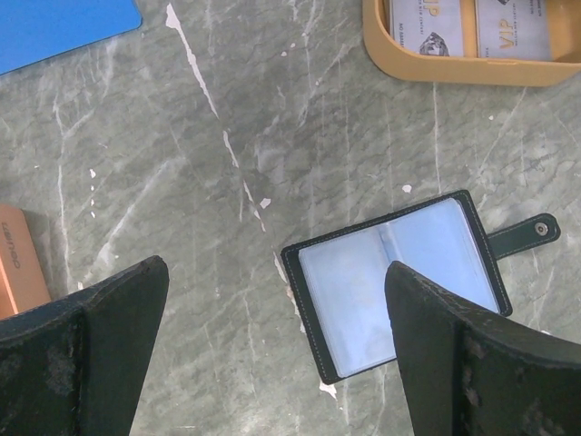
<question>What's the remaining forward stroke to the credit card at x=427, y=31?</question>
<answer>Approximately 8.7 in</answer>
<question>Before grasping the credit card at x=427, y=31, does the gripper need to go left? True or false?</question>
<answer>False</answer>
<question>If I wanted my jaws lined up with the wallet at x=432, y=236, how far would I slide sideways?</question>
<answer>4.4 in to the right</answer>
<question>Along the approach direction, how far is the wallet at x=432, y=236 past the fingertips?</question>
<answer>Approximately 3.9 in</answer>
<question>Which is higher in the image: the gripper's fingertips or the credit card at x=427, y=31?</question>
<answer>The credit card at x=427, y=31</answer>
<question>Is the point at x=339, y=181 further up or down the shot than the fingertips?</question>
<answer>Up</answer>
